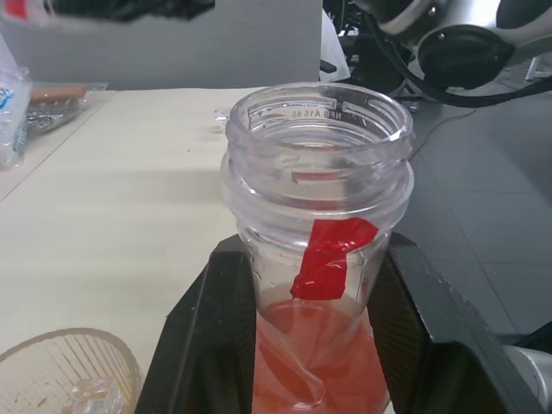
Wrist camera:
The spot at column 477, row 59 vs the spot at column 335, row 368: is the first one nearer the camera?
[A] No [B] Yes

[A]

Which is farther away in this picture, the spot at column 312, row 41 or the spot at column 316, row 239?
[A] the spot at column 316, row 239 [B] the spot at column 312, row 41

[B]

i need the depth for the spot at column 438, row 43
[A] 0.244 m [B] 0.089 m [C] 0.148 m

[A]

How far back from the lens is the spot at column 215, row 304?
[A] 0.063 m [B] 0.029 m [C] 0.013 m

[A]

What's the camera's distance to the spot at column 448, row 78?
[A] 0.259 m [B] 0.180 m [C] 0.372 m

[A]

